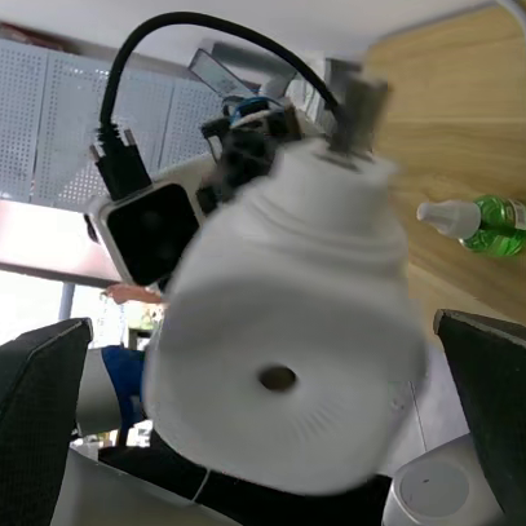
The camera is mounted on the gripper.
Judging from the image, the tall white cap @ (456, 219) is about 1.8 inches long.
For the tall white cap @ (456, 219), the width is 1.0 inches.
